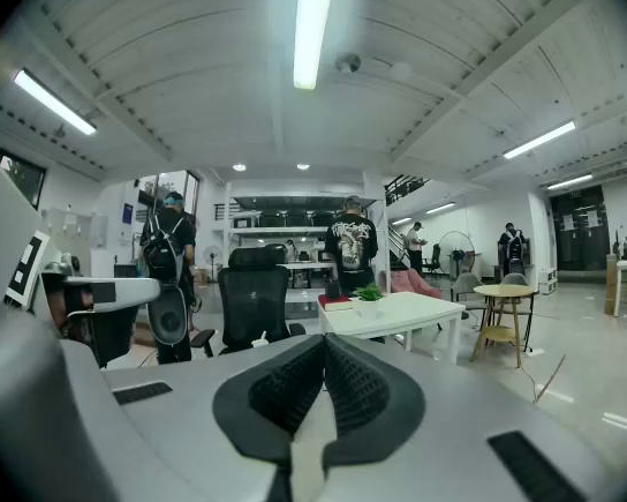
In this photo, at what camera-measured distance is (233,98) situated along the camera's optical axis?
5.120 feet

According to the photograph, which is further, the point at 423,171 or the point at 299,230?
the point at 423,171

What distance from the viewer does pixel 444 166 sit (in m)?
2.955

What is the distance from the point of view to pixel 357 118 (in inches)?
78.58

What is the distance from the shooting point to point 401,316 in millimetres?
849

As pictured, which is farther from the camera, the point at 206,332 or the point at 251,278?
the point at 251,278

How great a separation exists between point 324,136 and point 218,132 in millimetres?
1618

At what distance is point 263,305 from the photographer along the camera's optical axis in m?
1.270

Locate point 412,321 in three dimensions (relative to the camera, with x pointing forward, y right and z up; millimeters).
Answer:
(794, 506, -370)

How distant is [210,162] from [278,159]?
3.858ft

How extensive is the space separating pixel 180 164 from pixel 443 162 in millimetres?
5025

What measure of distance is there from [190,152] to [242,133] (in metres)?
1.063

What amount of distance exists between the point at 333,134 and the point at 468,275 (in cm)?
289.8

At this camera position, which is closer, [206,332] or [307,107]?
[206,332]

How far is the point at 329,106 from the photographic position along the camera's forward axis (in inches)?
71.42

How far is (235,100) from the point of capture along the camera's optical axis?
160.6 centimetres

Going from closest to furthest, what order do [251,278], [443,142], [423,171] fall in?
[251,278] < [443,142] < [423,171]

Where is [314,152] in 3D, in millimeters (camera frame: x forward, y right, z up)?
(2713, -4, 1660)

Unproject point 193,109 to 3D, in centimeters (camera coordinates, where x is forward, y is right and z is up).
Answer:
(158.4, -155.0, 176.5)

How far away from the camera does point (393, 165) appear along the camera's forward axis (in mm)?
2857

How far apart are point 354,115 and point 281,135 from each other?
1027 mm

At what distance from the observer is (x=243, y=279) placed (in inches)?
50.38

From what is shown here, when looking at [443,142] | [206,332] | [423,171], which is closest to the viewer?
[206,332]
